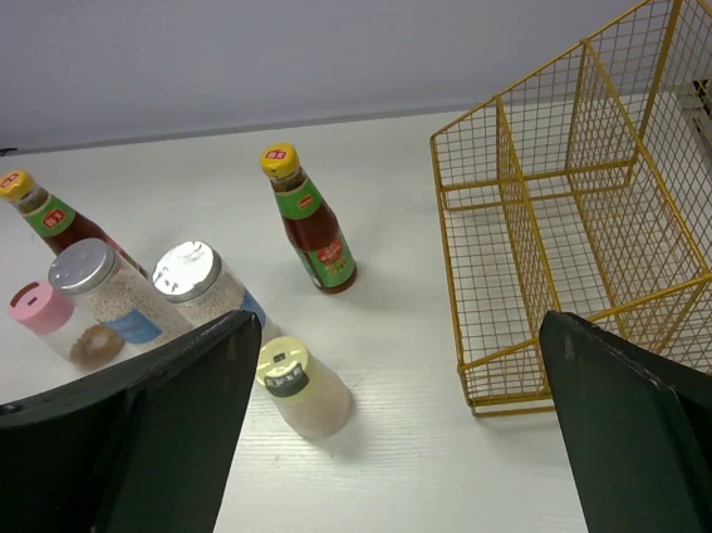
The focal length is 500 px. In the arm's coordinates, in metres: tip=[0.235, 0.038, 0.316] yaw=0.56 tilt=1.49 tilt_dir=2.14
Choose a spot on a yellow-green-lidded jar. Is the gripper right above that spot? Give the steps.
Yellow-green-lidded jar: at (302, 386)
Going straight down, the gripper lands at: (471, 507)
Error right in the image ≈ -0.120 m
Error up in the image ≈ 0.074 m
Image right, in the arm's axes = (cos(yaw), sin(yaw)) = (cos(0.56), sin(0.56)) = (0.847, 0.531)
Image up, in the arm's axes = (-sin(yaw), cos(yaw)) = (-0.531, 0.847)
Move = error right × image right + error up × image up = -0.120 × (0.847, 0.531) + 0.074 × (-0.531, 0.847) = (-0.141, -0.001) m
New position = tip + move = (0.235, 0.038) + (-0.141, -0.001) = (0.094, 0.037) m
Distance to move = √((-0.141)² + (-0.001)²) = 0.141 m
Lined up (within 0.02 m)? 0.141 ≥ 0.02, so no
